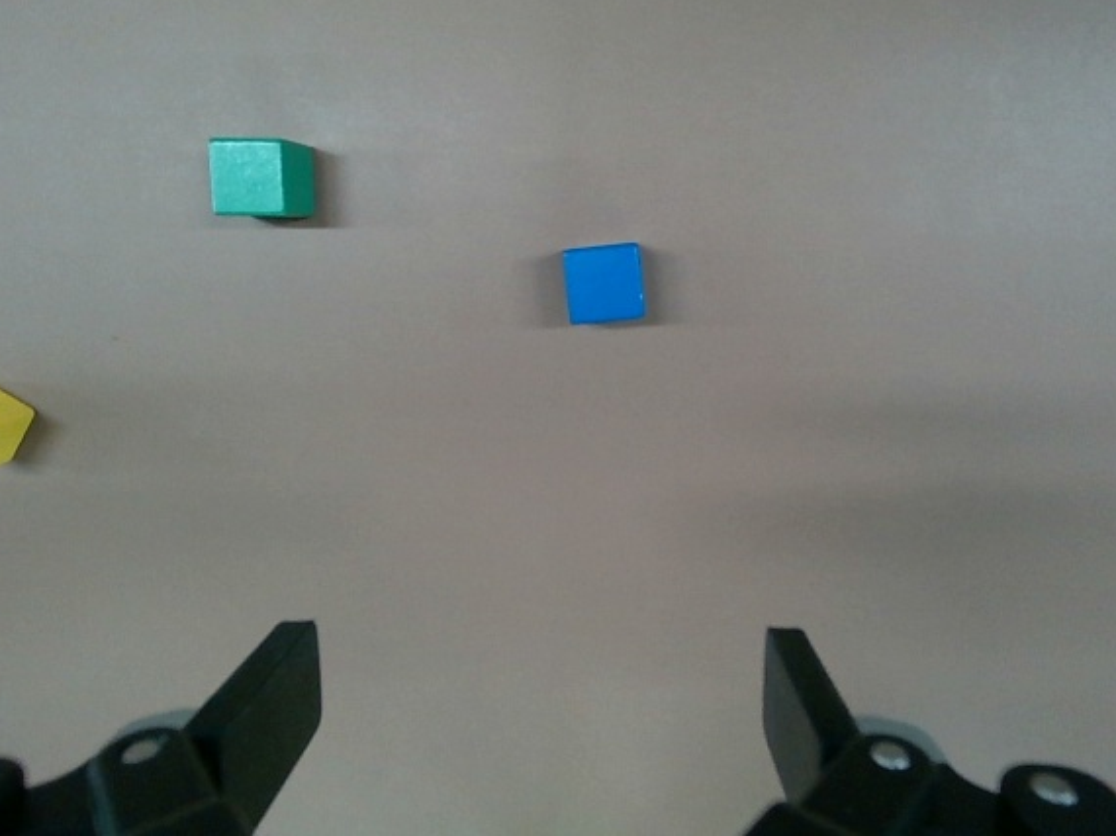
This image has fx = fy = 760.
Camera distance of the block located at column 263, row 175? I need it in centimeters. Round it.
50 centimeters
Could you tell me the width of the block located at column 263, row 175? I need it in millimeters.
65 millimeters
